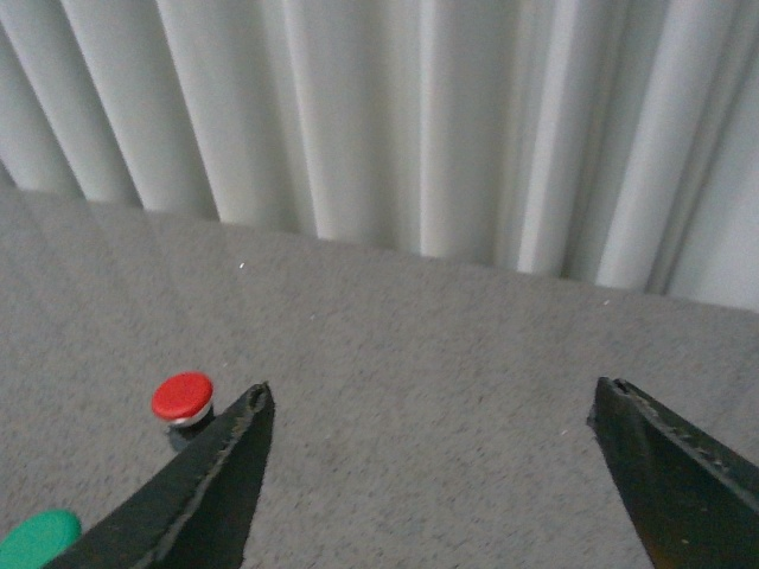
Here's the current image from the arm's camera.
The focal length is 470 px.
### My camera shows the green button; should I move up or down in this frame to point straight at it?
Nudge it down.

